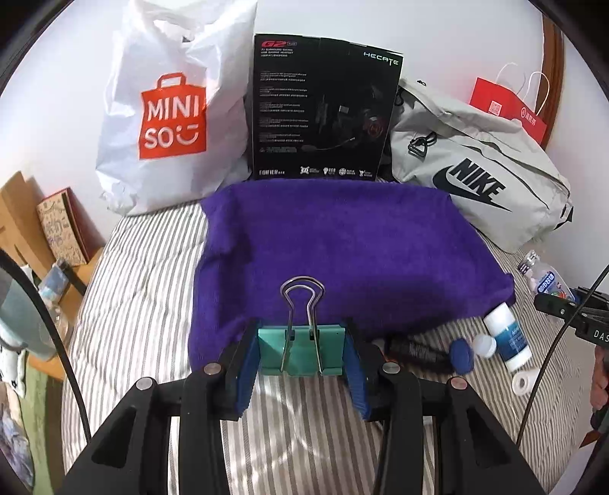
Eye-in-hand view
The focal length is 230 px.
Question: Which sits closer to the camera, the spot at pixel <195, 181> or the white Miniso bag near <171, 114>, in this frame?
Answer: The white Miniso bag near <171, 114>

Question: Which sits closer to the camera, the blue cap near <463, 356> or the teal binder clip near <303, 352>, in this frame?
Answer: The teal binder clip

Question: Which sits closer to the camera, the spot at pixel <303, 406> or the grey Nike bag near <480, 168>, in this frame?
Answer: The spot at pixel <303, 406>

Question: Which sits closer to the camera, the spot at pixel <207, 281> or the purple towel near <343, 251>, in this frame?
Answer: The spot at pixel <207, 281>

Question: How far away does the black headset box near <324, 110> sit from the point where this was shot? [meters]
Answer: About 0.279 m

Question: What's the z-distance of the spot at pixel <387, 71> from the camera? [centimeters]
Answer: About 23.2 cm

